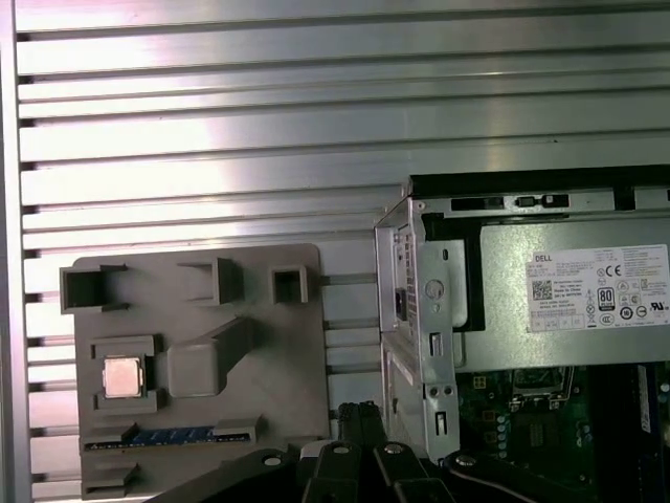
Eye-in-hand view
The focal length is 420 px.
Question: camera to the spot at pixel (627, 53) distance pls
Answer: 38.6 centimetres

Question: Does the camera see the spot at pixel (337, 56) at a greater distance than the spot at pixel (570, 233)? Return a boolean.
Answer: true

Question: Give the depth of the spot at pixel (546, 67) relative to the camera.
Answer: 38.4 centimetres

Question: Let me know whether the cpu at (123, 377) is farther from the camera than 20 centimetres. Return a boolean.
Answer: true

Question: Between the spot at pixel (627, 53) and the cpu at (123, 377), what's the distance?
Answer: 54.3 centimetres

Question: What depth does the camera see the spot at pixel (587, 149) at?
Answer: 38.2 centimetres

